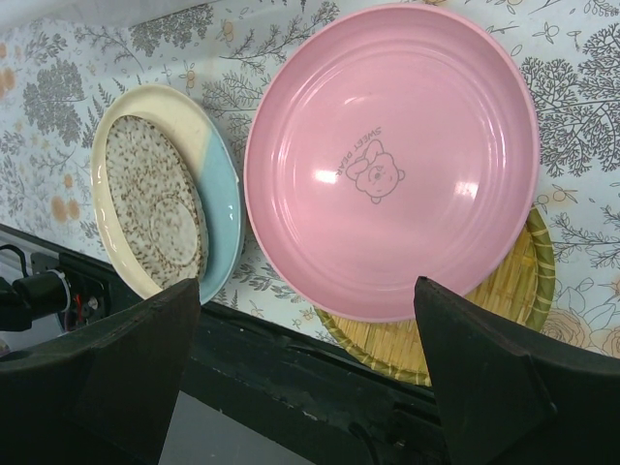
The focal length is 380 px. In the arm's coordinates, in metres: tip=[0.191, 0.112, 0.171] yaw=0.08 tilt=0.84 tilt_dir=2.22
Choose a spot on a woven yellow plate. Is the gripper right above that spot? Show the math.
Woven yellow plate: pixel (517, 293)
Spot straight below the gripper: (405, 234)
Error right in the picture: about 0.069 m
Error up in the picture: about -0.035 m
Picture right, in the arm's axes = (cos(yaw), sin(yaw)) = (cos(0.08), sin(0.08)) = (0.997, 0.080)
Picture up, in the arm's axes = (-sin(yaw), cos(yaw)) = (-0.080, 0.997)
Move = error right * picture right + error up * picture up = 0.069 * (0.997, 0.080) + (-0.035) * (-0.080, 0.997) = (0.072, -0.029) m
Target = tip + move = (0.191, 0.112) + (0.072, -0.029) = (0.263, 0.083) m
Length of the move = sqrt(0.072^2 + (-0.029)^2) = 0.078 m
Lined up (within 0.02 m)? 0.078 >= 0.02, so no
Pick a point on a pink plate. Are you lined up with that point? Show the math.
Pink plate: pixel (392, 154)
Spot straight below the gripper: (405, 234)
Error right in the picture: about -0.013 m
Error up in the picture: about 0.052 m
Picture right, in the arm's axes = (cos(yaw), sin(yaw)) = (cos(0.08), sin(0.08)) = (0.997, 0.080)
Picture up, in the arm's axes = (-sin(yaw), cos(yaw)) = (-0.080, 0.997)
Move = error right * picture right + error up * picture up = -0.013 * (0.997, 0.080) + 0.052 * (-0.080, 0.997) = (-0.017, 0.051) m
Target = tip + move = (0.191, 0.112) + (-0.017, 0.051) = (0.174, 0.163) m
Length of the move = sqrt((-0.017)^2 + 0.051^2) = 0.054 m
Lined up (within 0.02 m)? 0.054 >= 0.02, so no
